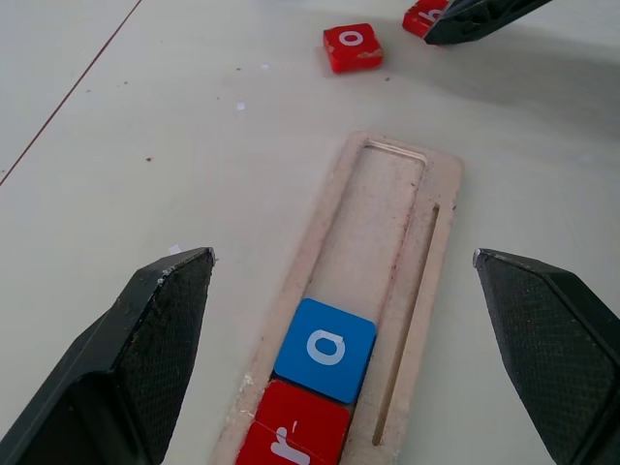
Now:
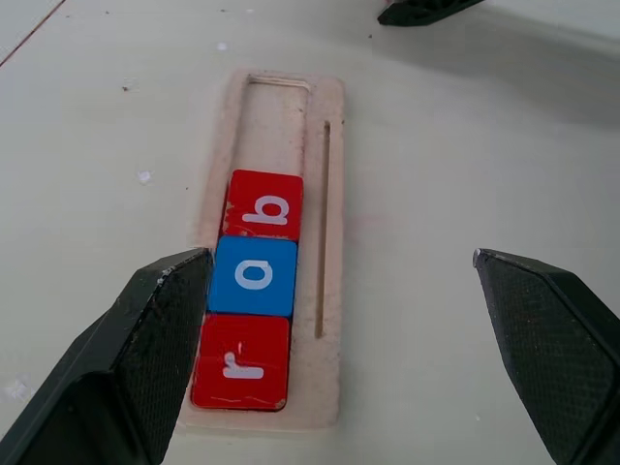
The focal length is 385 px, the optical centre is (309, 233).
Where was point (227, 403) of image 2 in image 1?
out of view
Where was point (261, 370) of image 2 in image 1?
[307, 458]
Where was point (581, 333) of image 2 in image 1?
on the gripper
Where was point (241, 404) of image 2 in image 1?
out of view
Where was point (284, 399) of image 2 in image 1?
out of view
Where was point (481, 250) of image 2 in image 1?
on the gripper
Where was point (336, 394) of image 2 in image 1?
out of view
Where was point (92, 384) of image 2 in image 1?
on the gripper
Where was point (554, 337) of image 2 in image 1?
on the gripper
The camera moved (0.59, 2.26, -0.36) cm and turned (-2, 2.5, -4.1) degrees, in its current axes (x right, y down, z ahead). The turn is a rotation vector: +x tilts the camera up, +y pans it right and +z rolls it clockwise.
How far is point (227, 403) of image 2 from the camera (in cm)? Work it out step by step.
Same point in image 1: out of view, so can't triangulate
Depth ≈ 12.3 cm
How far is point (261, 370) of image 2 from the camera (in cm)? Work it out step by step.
Same point in image 1: (307, 458)
Lens distortion: small
Without the rotation = (307, 458) rotated by (2, -2.5, 4.1) degrees = (275, 439)
Disparity in y = 439 - 370 = 69 px
Pixels from centre = 439 - 233 = 206 px
Depth = (focal length * move down - pixels from centre * move ahead) / disparity = (385 * 2.26 - 206 * (-0.36)) / 69 = (870.1 - (-74.16)) / 69 = 944.26 / 69 = 13.7 cm
